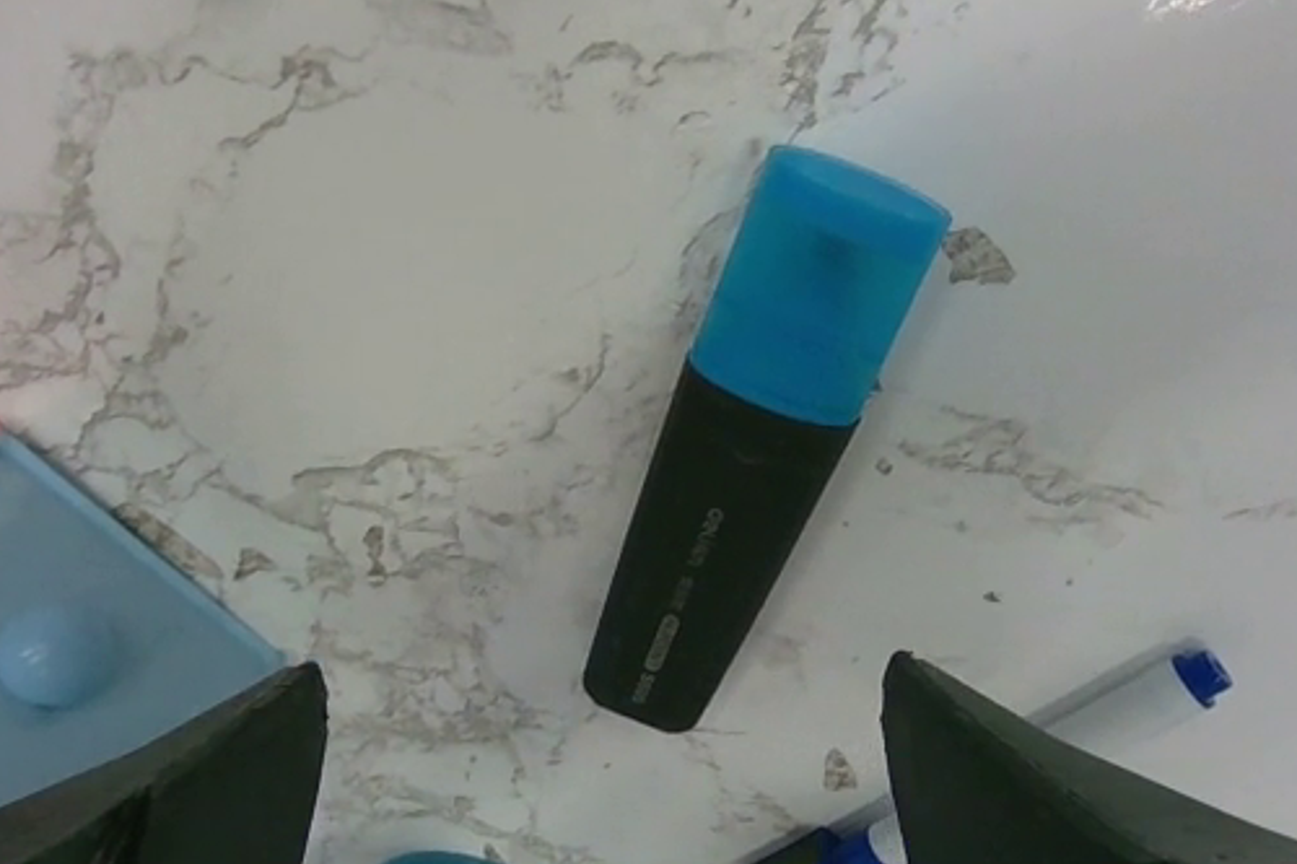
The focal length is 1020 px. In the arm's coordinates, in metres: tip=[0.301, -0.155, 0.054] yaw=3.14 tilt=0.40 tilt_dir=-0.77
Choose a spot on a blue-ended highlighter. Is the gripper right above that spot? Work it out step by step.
Blue-ended highlighter: pixel (833, 250)
Going straight down, the gripper lands at: (652, 572)
Error right in the image ~ 0.024 m
Error up in the image ~ 0.056 m
Image right, in the arm's axes = (cos(yaw), sin(yaw)) = (cos(3.14), sin(3.14)) = (-1.000, 0.002)
Image up, in the arm's axes = (-sin(yaw), cos(yaw)) = (-0.002, -1.000)
Move = error right * image right + error up * image up = 0.024 * (-1.000, 0.002) + 0.056 * (-0.002, -1.000) = (-0.024, -0.056) m
Target = tip + move = (0.301, -0.155) + (-0.024, -0.056) = (0.277, -0.211) m
Distance to move = sqrt((-0.024)**2 + (-0.056)**2) = 0.061 m
Lined up (within 0.02 m)? 0.061 >= 0.02, so no
